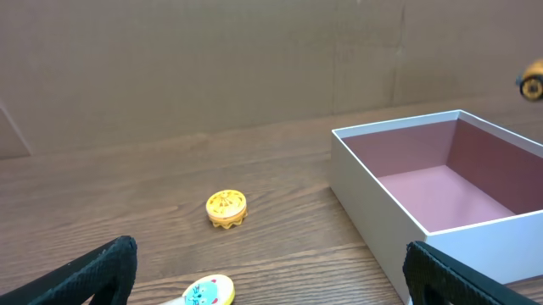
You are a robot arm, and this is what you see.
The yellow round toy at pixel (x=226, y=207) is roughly 4.9 cm across.
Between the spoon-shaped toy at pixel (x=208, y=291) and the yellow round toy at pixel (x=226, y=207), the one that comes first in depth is the spoon-shaped toy.
